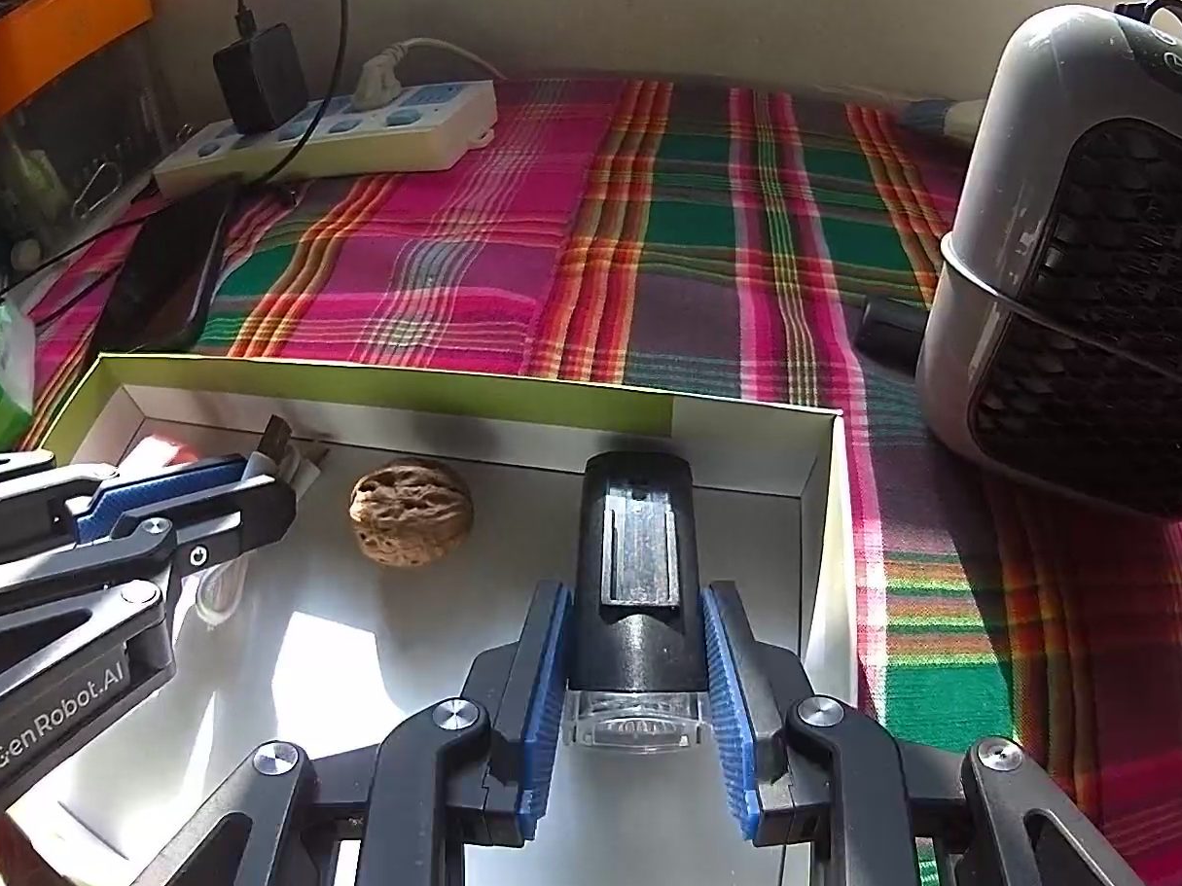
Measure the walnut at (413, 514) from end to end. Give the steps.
Physical size ≈ 2.5 cm
Endpoints: (395, 460), (429, 562)
Apparent size = √((429 − 395)² + (562 − 460)²) = 108 px
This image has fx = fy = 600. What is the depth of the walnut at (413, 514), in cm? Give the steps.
Depth = focal length × physical size ÷ apparent size = 600 × 2.5 ÷ 108 = 13.9 cm
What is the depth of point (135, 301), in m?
0.217
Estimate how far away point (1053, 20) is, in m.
0.077
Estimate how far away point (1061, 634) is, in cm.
12.7
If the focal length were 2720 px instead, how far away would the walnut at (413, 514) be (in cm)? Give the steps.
Depth = focal length × physical size ÷ apparent size = 2720 × 2.5 ÷ 108 = 63.0 cm
